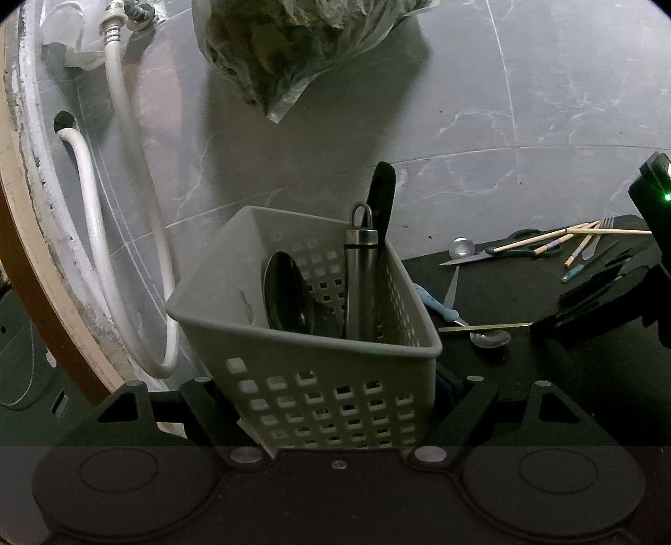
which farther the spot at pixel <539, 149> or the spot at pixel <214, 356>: The spot at pixel <539, 149>
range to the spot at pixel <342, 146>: 14.5 inches
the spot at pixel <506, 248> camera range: 14.8 inches
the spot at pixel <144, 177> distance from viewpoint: 13.8 inches
